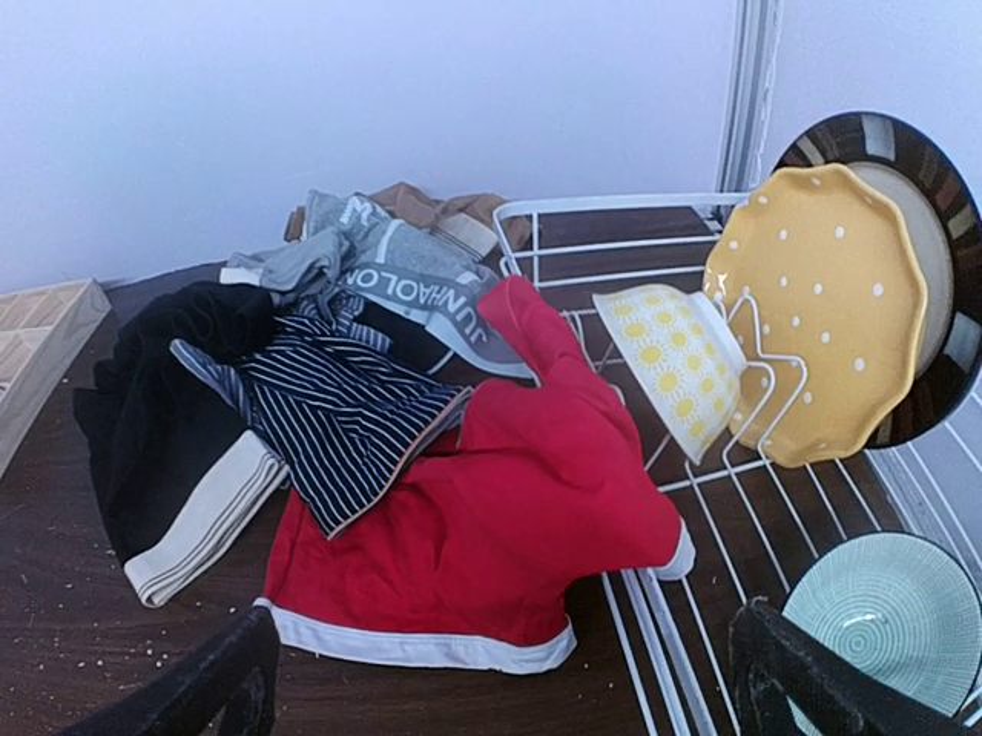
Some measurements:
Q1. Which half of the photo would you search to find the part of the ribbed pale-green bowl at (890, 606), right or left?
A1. Right.

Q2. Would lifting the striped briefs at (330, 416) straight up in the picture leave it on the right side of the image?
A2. No.

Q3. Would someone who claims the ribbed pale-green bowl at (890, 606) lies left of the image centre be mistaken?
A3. Yes.

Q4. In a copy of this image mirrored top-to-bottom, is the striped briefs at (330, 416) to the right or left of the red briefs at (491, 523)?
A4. Left.

